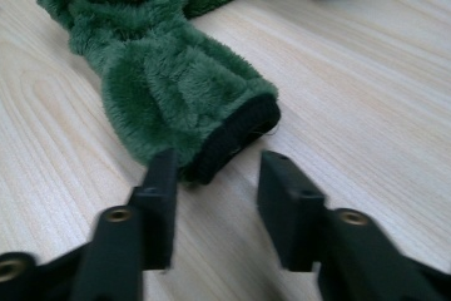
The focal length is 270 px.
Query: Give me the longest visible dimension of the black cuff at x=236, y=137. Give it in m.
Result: 0.04 m.
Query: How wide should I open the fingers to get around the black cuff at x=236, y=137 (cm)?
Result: 1 cm.
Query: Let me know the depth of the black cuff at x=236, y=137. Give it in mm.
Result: 95 mm.
